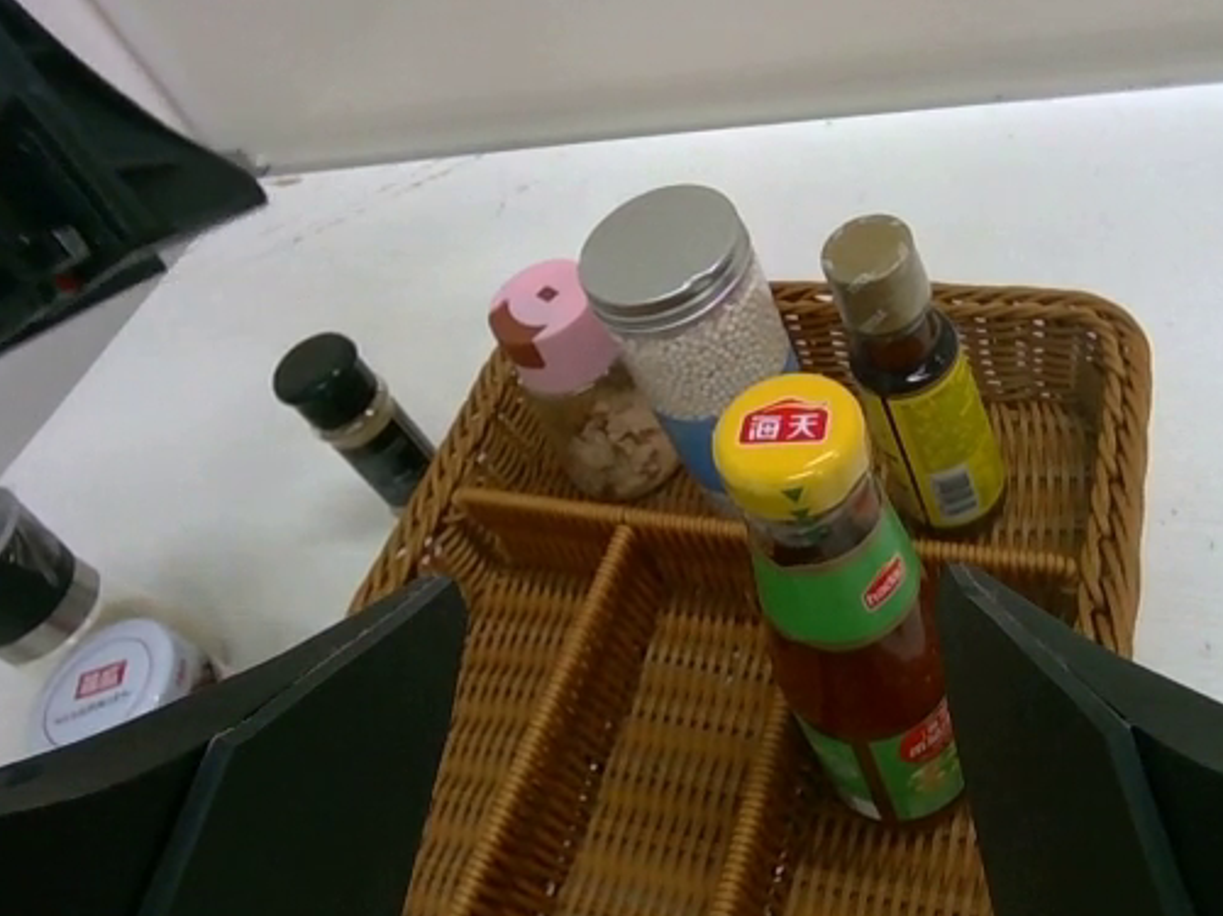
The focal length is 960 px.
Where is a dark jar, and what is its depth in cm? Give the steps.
Position in the image: (6, 582)
Endpoints: (21, 504), (21, 663)
Span in pixels = 663 − 504 = 159 px
True span ≈ 6.6 cm
Depth = focal length × true span / span in pixels = 960 × 6.6 / 159 = 39.8 cm
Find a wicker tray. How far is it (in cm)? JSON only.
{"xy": [1092, 374], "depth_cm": 38.6}
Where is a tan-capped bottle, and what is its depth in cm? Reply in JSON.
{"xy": [884, 294], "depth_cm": 28.2}
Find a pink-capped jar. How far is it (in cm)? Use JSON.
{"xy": [555, 338], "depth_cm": 37.8}
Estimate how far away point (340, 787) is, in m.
0.103
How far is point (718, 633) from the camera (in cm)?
39.8
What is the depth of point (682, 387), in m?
0.335
